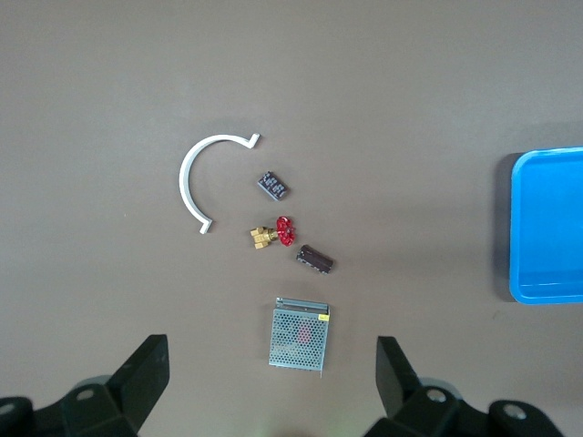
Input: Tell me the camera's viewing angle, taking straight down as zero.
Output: 9°
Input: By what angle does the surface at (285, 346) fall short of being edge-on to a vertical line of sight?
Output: 86°
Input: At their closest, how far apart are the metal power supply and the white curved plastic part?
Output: 6.9 inches
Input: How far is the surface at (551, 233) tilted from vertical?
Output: 89°
